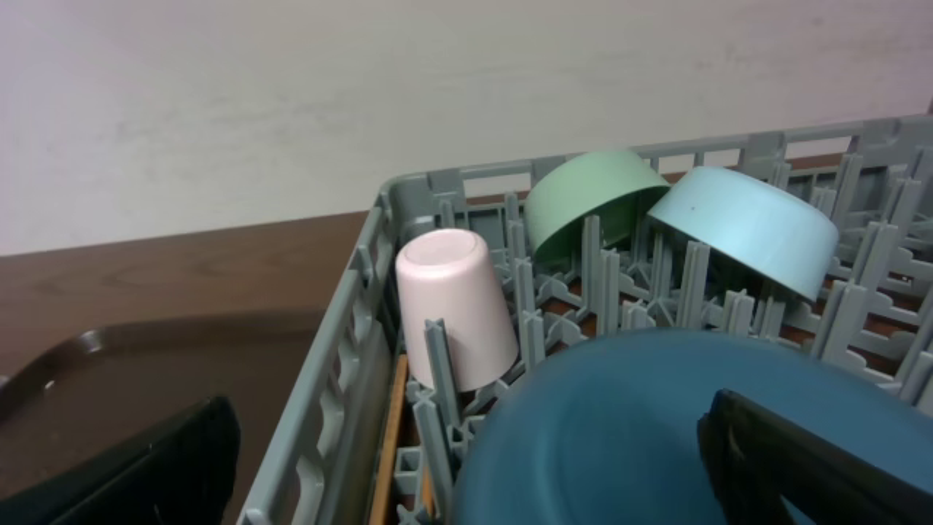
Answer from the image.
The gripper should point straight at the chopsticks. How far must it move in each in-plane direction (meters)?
Left 0.041 metres and down 0.139 metres

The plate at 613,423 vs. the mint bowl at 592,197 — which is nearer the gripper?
The plate

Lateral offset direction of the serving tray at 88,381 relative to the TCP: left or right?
Left

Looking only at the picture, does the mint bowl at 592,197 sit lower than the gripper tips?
No

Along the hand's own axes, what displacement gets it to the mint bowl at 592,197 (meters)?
Right 0.088 metres, down 0.025 metres and forward 0.244 metres

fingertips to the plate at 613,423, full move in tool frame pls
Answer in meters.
Right 0.053 metres, down 0.050 metres and forward 0.056 metres

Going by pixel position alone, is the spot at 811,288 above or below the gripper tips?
Above

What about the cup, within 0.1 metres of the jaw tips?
No

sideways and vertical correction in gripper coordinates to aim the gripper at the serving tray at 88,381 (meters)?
Left 0.312 metres and down 0.182 metres

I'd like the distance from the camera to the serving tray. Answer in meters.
Approximately 0.389 metres

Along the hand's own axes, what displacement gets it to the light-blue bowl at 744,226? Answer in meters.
Right 0.166 metres, down 0.026 metres and forward 0.191 metres

